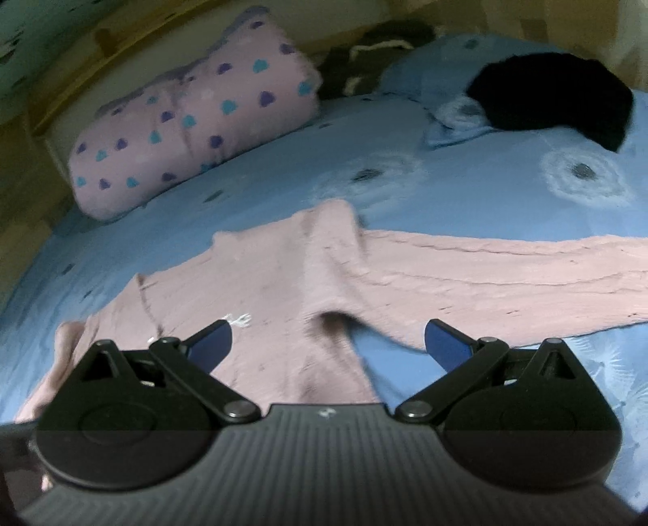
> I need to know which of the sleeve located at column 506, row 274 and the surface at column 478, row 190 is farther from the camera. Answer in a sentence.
The surface at column 478, row 190 is further.
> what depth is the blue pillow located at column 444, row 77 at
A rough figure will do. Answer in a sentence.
Its depth is about 57 cm.
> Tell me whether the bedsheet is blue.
Yes, it's blue.
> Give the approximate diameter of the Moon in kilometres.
About 3,475 km
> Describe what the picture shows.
A two-jawed gripper is over a bed where a pale pink knitted garment is spread out, with pillows and a dark fuzzy item further back.
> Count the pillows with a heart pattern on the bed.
There is one pillow with a heart pattern.
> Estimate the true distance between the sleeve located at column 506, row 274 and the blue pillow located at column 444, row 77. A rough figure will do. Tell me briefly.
approx 56 cm
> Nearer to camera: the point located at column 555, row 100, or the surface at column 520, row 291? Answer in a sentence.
The surface at column 520, row 291 is closer to the camera.
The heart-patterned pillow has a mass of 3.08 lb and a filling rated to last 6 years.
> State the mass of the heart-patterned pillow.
The heart-patterned pillow has a mass of 3.08 lb.
